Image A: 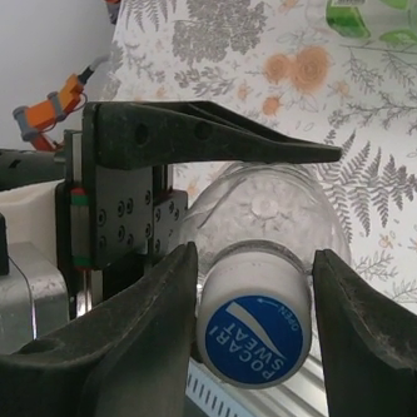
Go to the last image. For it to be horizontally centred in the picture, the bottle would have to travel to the left.
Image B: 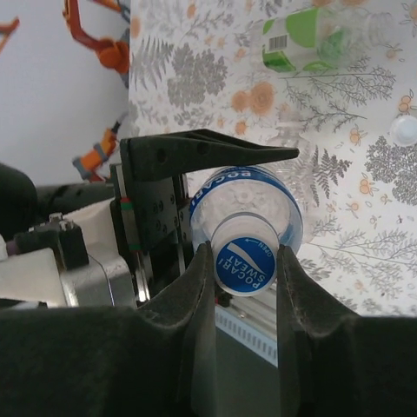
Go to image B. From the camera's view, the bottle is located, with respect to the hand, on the right.
